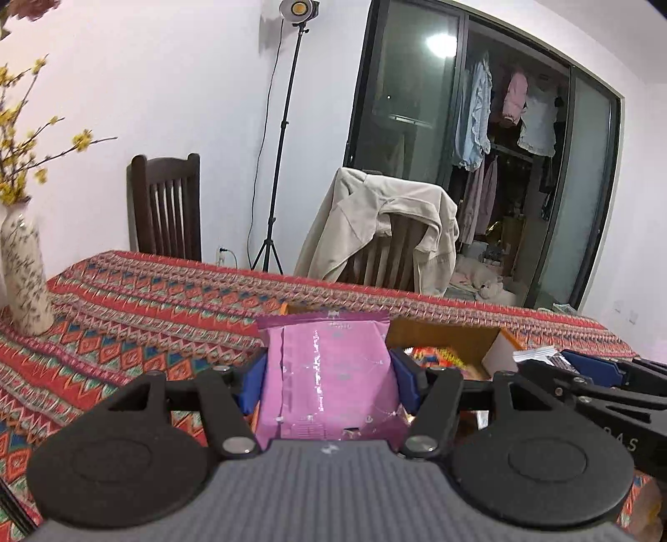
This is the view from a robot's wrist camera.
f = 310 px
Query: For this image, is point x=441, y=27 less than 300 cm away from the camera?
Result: yes
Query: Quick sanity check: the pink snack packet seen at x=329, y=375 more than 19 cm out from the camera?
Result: no
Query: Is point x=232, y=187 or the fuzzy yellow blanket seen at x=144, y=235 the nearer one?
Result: not in view
